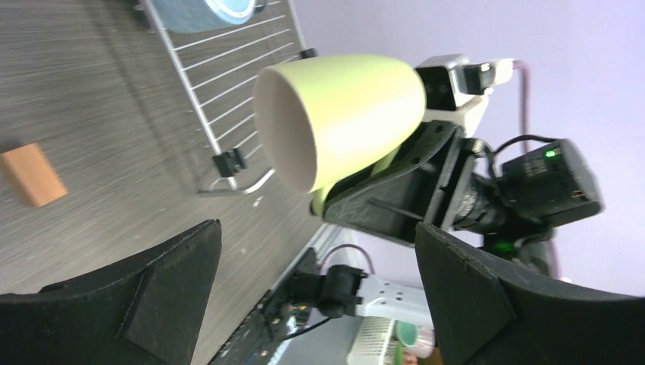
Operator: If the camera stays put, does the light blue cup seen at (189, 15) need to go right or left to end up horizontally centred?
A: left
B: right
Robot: B: right
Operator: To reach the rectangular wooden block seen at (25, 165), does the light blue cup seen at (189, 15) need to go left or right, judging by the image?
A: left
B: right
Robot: A: left
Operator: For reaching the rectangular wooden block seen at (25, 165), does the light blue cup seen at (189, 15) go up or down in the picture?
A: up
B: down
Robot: B: down
